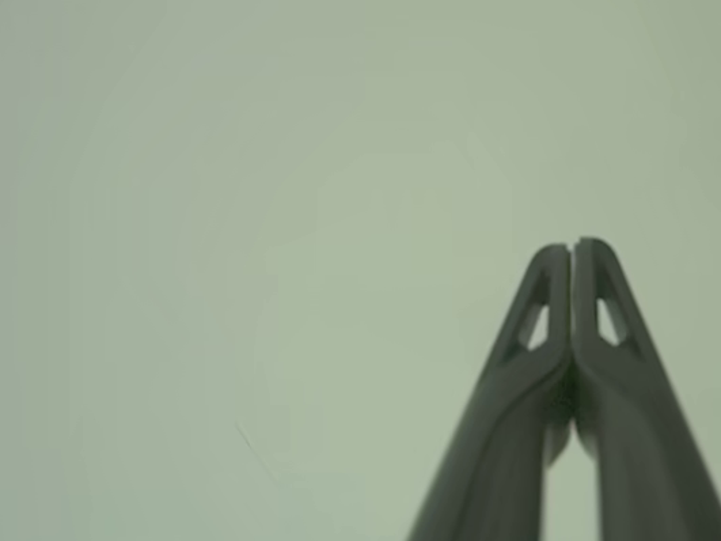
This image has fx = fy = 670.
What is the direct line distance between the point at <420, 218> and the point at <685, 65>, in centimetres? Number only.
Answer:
25.8
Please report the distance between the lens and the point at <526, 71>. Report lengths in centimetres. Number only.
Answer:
50.4
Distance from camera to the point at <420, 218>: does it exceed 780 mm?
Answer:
no
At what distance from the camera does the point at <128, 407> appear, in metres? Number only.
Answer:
0.784
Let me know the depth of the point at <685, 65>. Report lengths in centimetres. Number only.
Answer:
48.3
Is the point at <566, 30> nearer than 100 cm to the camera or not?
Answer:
yes
